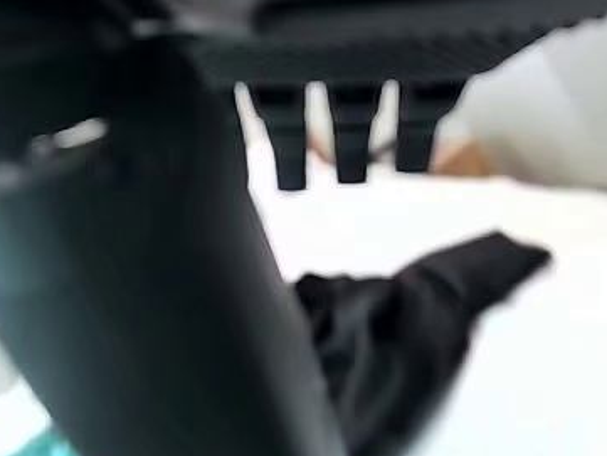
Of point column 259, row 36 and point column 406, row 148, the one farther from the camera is point column 406, row 148.
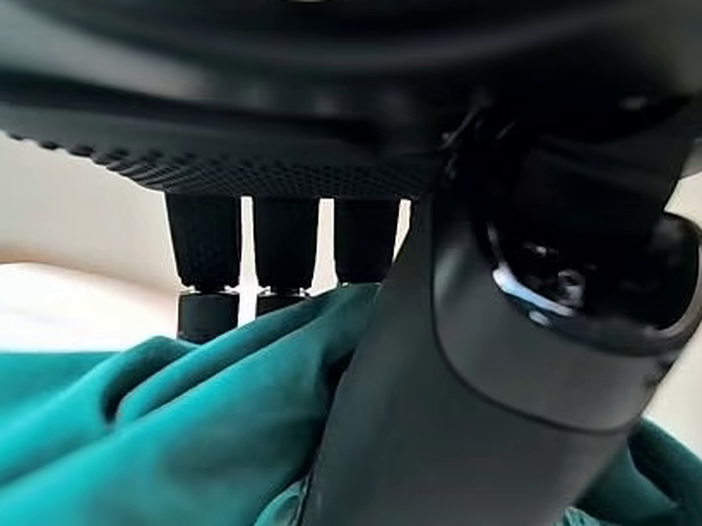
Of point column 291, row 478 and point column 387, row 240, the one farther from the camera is point column 387, row 240.
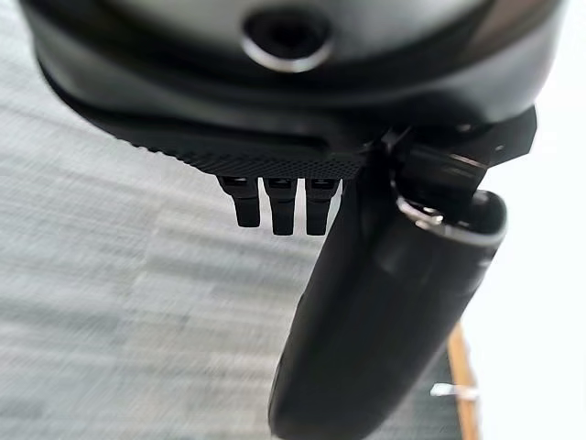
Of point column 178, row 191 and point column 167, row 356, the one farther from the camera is point column 178, row 191.
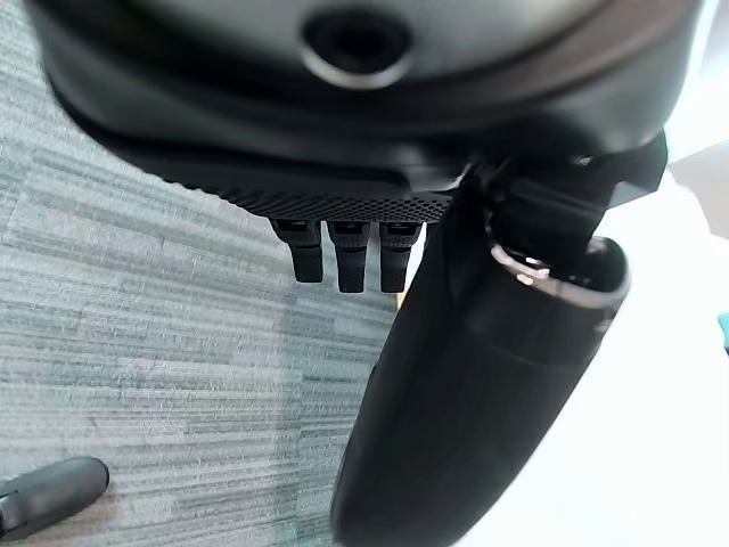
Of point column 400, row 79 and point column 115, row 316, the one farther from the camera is point column 115, row 316.
